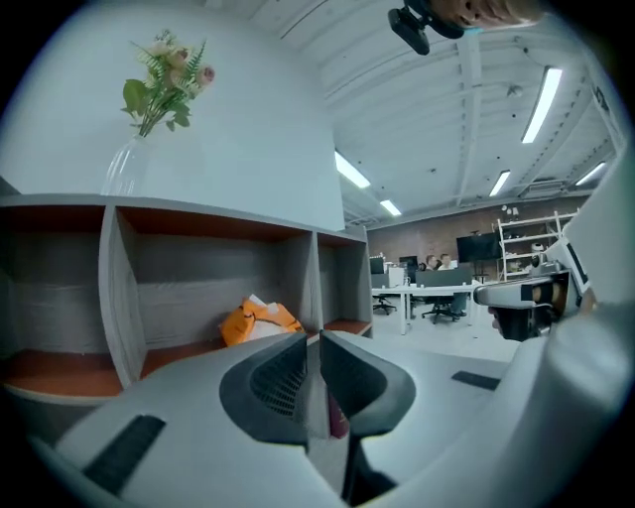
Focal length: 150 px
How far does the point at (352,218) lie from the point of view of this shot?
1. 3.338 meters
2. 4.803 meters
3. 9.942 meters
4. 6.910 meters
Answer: 2
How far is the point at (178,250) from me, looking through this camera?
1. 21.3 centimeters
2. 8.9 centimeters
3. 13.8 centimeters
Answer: 1
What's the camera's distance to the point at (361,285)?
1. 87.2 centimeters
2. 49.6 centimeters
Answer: 2
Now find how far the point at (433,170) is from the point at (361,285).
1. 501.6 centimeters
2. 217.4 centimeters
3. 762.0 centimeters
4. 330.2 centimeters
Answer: 4
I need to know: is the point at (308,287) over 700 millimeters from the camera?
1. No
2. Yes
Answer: 1
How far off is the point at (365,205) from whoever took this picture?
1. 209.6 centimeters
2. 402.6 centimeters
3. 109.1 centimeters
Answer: 2
